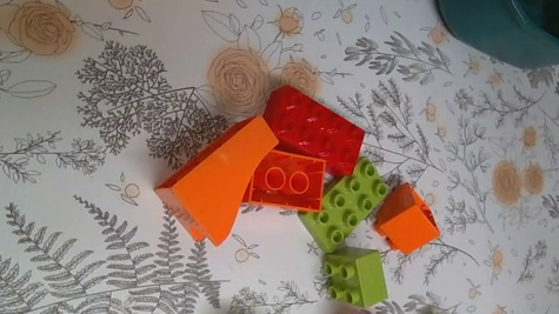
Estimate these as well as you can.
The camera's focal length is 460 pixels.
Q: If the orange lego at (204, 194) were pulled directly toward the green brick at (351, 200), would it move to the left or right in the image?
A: right
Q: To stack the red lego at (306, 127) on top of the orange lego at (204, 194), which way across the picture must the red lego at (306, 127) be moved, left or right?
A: left
